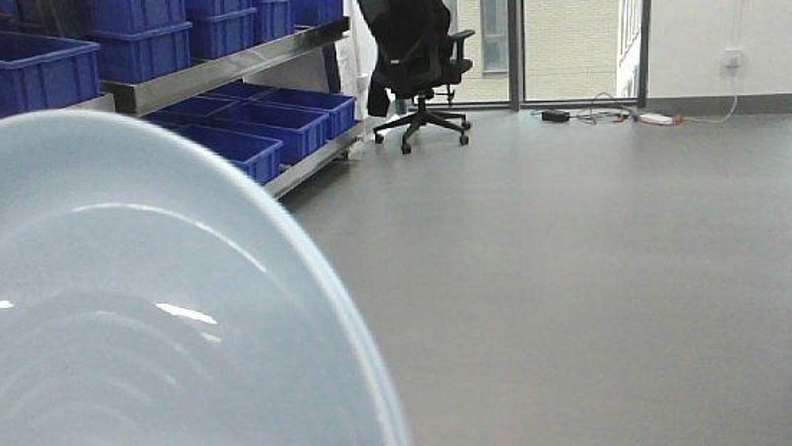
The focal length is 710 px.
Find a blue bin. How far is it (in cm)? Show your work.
Position in the image: (298, 128)
Edge pixels: (216, 124), (323, 140)
Size in pixels = sqrt((323 - 216)**2 + (140 - 124)**2) = 108 px
Actual size ~ 51.9 cm
Depth = focal length * actual size / size in pixels = 710 * 51.9 / 108 = 341.2 cm
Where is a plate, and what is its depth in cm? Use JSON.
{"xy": [163, 356], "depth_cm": 19.2}
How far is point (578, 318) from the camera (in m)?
2.208
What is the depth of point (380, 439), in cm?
13.0
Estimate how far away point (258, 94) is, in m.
3.882
